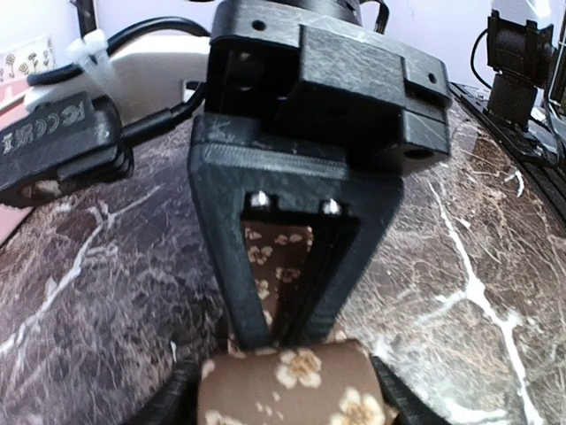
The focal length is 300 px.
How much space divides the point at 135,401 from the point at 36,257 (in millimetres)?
117

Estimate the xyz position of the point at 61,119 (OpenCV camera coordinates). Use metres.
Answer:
(-0.065, -0.028, 0.073)

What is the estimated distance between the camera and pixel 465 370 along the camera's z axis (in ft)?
0.33

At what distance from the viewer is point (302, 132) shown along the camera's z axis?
0.259 feet

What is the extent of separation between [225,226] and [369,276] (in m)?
0.09

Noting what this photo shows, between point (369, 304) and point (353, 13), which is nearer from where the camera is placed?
point (353, 13)

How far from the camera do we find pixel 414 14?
43.1 centimetres

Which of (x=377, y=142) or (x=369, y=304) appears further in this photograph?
(x=369, y=304)

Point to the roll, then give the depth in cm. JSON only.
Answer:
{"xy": [287, 390], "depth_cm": 5.8}

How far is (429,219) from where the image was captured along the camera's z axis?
0.18m

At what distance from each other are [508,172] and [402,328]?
218mm

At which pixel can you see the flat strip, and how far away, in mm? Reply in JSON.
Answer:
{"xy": [272, 260], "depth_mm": 140}

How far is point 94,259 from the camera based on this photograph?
0.486ft

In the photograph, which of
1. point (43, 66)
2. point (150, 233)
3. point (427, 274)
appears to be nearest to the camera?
point (427, 274)

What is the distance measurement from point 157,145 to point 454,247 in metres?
0.24

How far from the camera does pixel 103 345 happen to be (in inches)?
4.32

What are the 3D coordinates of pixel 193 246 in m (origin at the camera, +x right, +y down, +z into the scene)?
(-0.044, 0.017, 0.159)

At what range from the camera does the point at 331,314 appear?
93mm

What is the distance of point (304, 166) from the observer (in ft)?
0.27
